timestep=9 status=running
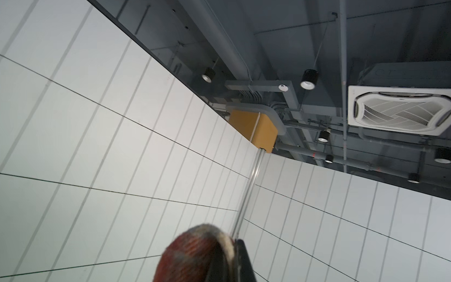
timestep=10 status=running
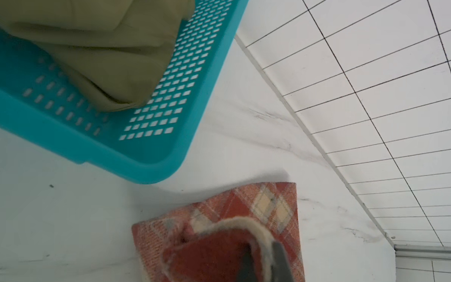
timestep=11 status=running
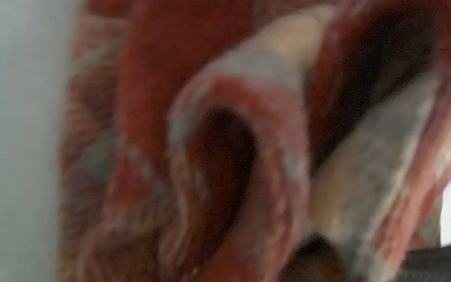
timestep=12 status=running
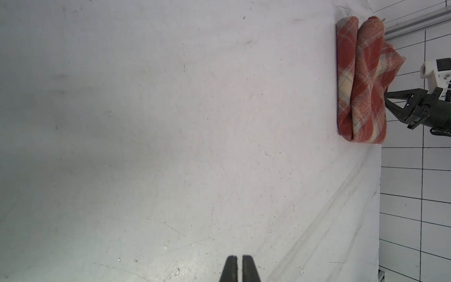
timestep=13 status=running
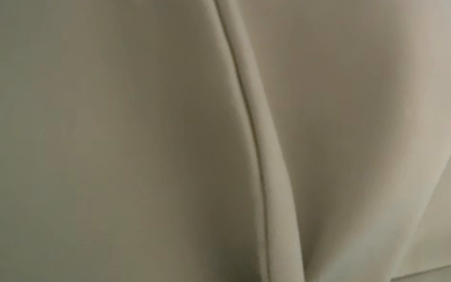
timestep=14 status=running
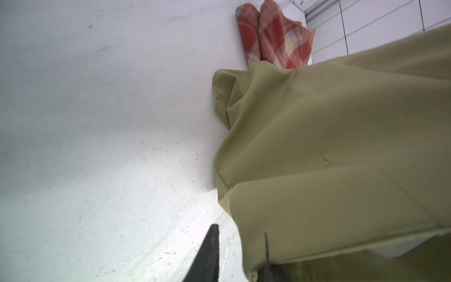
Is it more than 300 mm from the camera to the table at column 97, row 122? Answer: No
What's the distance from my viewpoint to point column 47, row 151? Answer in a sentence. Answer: Point column 47, row 151 sits about 136 mm away.
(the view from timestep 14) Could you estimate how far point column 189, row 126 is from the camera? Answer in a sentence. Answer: It's roughly 228 mm from the lens.
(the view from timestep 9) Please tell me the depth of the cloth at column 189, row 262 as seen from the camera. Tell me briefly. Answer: Around 74 mm.
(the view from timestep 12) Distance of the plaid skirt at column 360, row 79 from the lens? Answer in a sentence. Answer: The depth is 354 mm.
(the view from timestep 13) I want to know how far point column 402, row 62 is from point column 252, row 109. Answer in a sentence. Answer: I get 44 mm.
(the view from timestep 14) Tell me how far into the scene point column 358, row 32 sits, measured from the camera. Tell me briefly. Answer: Looks like 517 mm.
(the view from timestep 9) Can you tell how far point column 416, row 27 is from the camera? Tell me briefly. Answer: Close to 1442 mm.
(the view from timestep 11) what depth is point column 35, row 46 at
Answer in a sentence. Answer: Point column 35, row 46 sits about 57 mm away.
